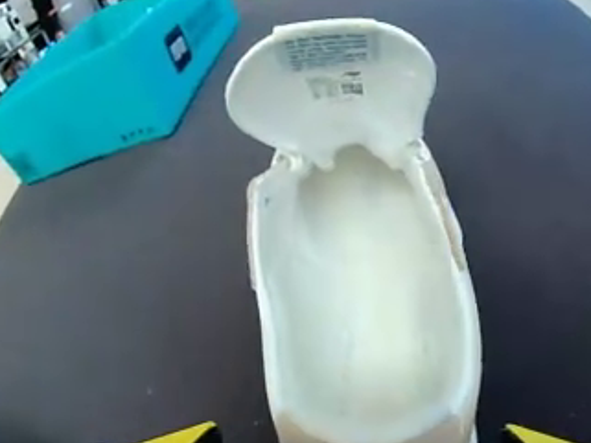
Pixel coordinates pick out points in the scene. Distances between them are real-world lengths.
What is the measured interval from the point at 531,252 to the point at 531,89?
229 mm

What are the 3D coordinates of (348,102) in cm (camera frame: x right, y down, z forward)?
(2.2, -5.4, 16.8)

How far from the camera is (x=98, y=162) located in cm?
46.8

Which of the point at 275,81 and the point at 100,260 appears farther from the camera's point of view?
the point at 100,260

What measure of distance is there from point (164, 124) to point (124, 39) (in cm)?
11.8

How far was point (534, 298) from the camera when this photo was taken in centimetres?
20.8

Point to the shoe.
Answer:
(367, 311)

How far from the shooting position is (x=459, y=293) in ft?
0.427

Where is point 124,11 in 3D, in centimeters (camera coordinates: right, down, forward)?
(-35.5, -42.6, 64.5)

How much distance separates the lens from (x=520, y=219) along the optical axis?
9.83 inches

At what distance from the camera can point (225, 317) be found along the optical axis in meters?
0.261

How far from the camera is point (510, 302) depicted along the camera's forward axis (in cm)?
21.1

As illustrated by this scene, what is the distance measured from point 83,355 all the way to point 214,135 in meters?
0.259

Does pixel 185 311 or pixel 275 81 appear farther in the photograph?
pixel 185 311

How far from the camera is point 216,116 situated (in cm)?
44.6

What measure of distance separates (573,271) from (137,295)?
0.329m

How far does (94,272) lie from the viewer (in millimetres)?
332

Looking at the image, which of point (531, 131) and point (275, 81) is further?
point (531, 131)
